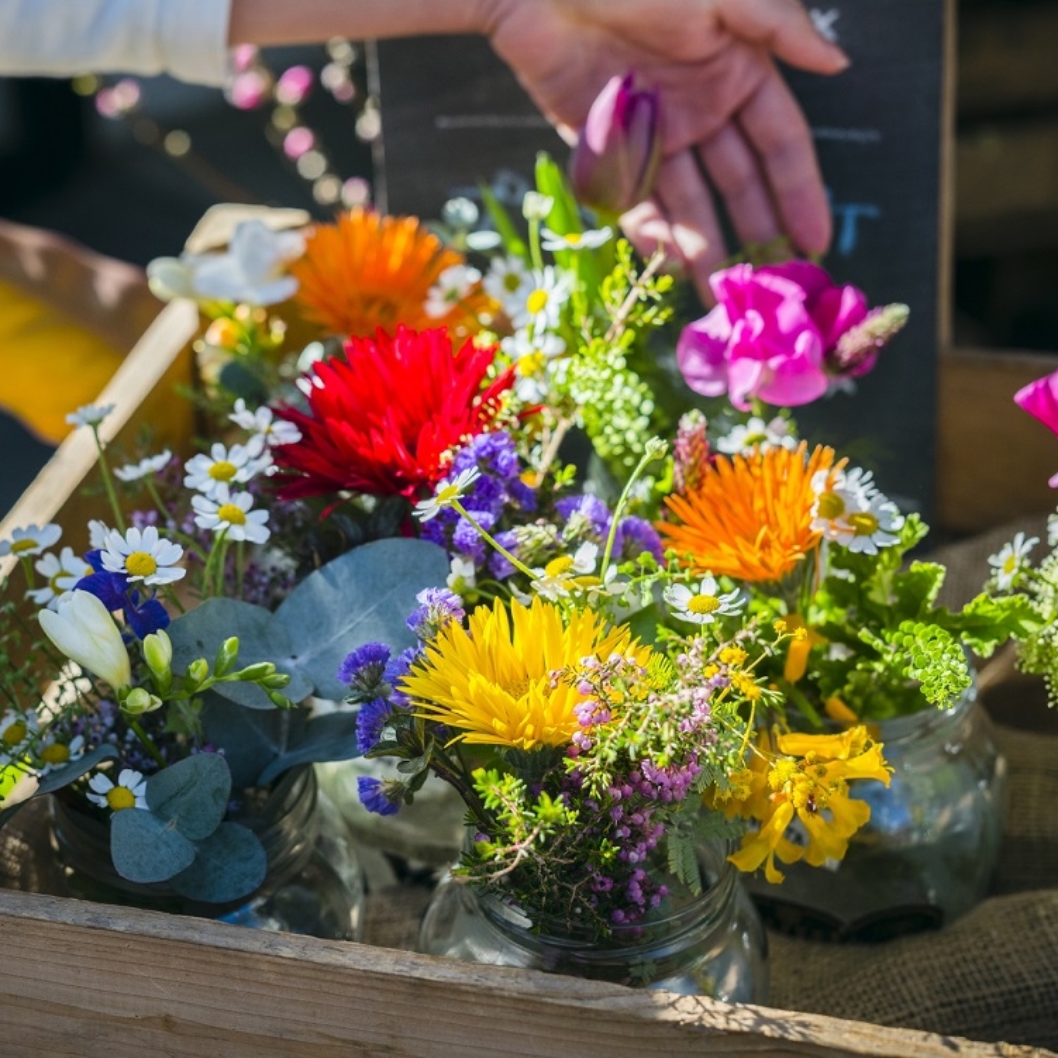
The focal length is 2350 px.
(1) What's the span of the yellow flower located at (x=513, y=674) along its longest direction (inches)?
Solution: 2.3 inches.
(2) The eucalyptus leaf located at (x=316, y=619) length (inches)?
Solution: 3.1 inches.
